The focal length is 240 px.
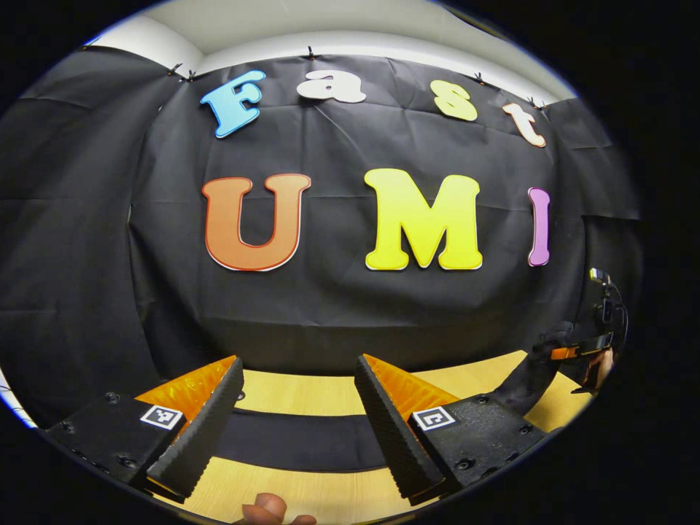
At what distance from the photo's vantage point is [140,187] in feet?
1.478

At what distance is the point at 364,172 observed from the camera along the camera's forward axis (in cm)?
57.0

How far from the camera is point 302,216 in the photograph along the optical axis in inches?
22.04

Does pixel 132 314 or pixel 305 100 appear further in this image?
pixel 305 100

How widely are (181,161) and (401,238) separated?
27.09 inches

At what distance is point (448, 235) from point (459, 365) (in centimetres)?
47.3

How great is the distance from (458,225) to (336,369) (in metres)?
0.552

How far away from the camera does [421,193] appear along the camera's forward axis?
0.574 m

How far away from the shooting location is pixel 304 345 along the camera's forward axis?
56.6 centimetres

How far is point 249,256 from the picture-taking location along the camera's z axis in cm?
54.8

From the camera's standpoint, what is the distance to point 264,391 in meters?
0.468

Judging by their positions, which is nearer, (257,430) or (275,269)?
(257,430)

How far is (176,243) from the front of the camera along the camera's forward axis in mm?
510

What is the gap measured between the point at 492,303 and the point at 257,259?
0.689 metres

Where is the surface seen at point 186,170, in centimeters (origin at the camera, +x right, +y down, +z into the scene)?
(-46.7, -31.9, 51.5)

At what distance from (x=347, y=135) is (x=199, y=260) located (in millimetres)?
573

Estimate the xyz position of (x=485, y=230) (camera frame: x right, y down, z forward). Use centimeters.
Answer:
(40.3, -10.6, 59.6)

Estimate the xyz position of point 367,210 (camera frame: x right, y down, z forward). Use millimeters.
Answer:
(46, -148, 573)

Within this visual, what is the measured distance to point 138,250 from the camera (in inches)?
18.74

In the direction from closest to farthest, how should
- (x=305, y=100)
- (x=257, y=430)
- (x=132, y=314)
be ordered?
(x=257, y=430) < (x=132, y=314) < (x=305, y=100)

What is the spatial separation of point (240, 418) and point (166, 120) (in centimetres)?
100.8

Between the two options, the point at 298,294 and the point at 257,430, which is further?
the point at 298,294

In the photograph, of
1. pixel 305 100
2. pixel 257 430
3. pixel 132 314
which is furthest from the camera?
pixel 305 100
